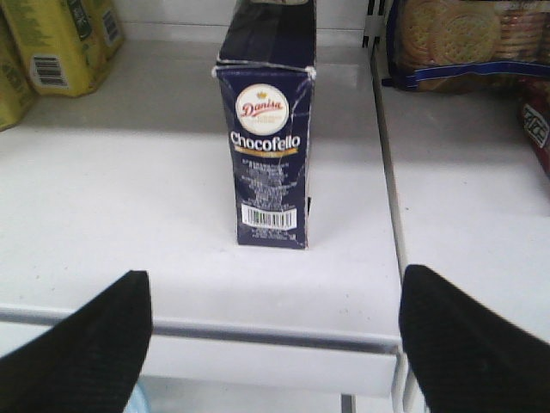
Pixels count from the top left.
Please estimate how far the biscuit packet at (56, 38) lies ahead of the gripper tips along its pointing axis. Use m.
0.275 m from the fingertips.
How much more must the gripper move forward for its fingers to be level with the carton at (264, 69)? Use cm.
About 8.2 cm.
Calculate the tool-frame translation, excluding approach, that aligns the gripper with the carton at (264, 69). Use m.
It's 0.003 m to the left and 0.055 m up in the gripper's frame.
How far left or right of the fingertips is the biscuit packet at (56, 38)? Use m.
About 0.175 m to the left.
